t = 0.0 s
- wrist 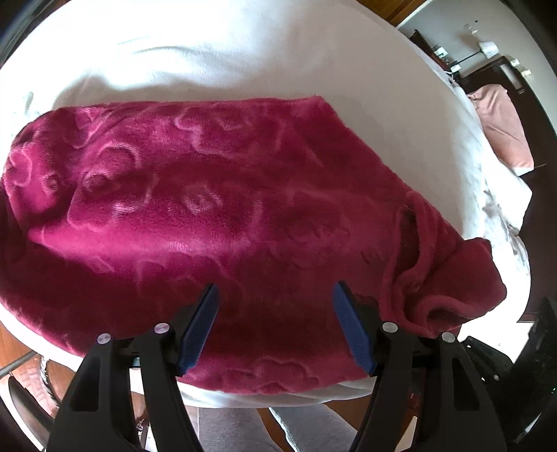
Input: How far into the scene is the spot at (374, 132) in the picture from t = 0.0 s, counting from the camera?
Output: 21.0 centimetres
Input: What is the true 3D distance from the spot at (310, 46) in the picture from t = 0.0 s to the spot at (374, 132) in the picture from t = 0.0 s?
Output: 13.5 centimetres
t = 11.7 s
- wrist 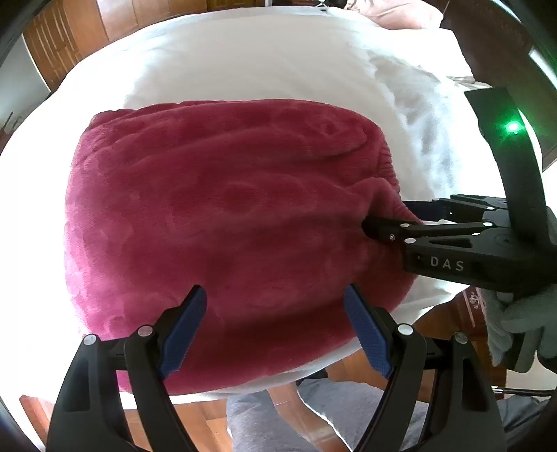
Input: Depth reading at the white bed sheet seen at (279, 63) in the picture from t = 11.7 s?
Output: 29.7 centimetres
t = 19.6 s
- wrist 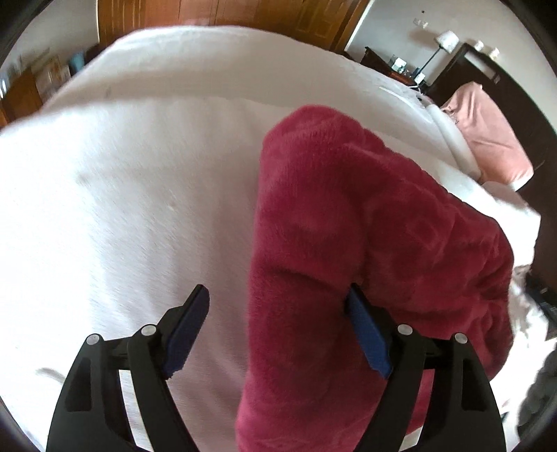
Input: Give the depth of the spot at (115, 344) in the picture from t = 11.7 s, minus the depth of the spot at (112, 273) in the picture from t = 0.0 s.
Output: -7.6 centimetres
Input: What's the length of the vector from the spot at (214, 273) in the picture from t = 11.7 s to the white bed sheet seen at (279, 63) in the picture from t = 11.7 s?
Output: 36.2 centimetres
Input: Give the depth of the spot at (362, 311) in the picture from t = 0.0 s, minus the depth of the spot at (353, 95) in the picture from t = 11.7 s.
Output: -20.6 centimetres
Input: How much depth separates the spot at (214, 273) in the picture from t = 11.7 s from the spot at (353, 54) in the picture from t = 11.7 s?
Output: 21.9 centimetres
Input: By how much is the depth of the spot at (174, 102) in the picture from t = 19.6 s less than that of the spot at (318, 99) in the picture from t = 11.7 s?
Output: 6.9 centimetres
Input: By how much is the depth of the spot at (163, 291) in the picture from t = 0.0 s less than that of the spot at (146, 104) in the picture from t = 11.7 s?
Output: 12.3 centimetres
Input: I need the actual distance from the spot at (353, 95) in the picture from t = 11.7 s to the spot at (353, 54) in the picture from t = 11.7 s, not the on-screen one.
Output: 18.6 centimetres
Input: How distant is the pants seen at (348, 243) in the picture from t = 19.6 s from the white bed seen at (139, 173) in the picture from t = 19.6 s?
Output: 19.1 centimetres
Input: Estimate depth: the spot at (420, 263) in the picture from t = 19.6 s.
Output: 11.5 centimetres
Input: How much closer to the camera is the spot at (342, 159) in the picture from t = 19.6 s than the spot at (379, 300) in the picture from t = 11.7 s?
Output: 2.2 centimetres
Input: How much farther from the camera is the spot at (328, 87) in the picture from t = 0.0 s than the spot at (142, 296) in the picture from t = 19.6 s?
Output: 5.3 centimetres
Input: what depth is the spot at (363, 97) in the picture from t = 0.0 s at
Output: 21.2 centimetres
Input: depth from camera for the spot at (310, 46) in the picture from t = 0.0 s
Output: 19.1 centimetres
